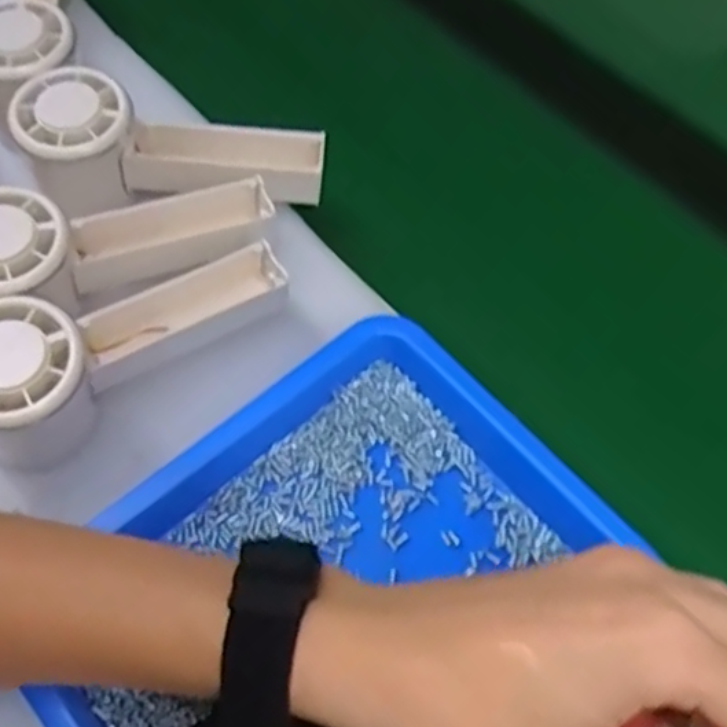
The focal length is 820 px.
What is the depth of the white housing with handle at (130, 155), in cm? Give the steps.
Edge pixels: (21, 150), (325, 136)
Actual span ≈ 15.4 cm
Span in pixels = √((325 - 21)² + (150 - 136)²) = 304 px
Depth = focal length × actual span / span in pixels = 820 × 15.4 / 304 = 41.5 cm
